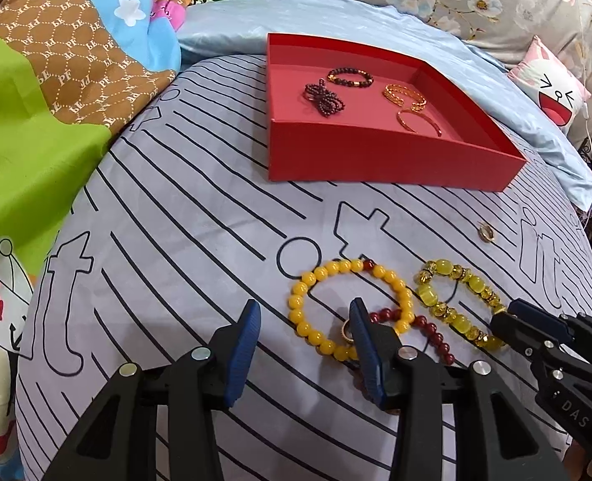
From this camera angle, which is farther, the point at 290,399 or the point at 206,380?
the point at 290,399

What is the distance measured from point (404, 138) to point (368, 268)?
0.276 feet

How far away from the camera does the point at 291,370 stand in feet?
0.37

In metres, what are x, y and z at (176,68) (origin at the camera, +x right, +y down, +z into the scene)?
(-0.159, -0.225, 0.255)

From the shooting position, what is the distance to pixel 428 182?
0.18 metres

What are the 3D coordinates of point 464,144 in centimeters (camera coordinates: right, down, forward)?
(12.0, -6.8, 14.6)

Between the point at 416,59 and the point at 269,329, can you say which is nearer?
the point at 269,329

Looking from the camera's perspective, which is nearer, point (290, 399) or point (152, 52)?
point (290, 399)

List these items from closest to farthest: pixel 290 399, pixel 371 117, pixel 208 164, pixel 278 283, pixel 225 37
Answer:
pixel 290 399
pixel 278 283
pixel 208 164
pixel 371 117
pixel 225 37

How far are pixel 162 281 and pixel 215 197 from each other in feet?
0.21

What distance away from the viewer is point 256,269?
13.7 centimetres

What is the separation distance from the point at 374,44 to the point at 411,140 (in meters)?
0.33

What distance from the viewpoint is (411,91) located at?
0.28 meters

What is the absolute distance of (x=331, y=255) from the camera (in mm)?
147

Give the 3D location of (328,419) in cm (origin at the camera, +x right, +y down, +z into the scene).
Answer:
(1.5, 8.5, 10.0)

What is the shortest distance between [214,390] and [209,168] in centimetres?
14.8

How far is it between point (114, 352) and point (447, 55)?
78.8 centimetres

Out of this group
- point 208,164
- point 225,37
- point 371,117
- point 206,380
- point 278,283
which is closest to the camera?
point 206,380

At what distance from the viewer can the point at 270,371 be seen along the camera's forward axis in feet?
0.36

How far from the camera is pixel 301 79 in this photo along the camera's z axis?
0.27 meters

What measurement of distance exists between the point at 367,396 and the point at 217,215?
132 millimetres

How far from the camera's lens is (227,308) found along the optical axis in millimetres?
124

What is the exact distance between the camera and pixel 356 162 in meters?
0.16
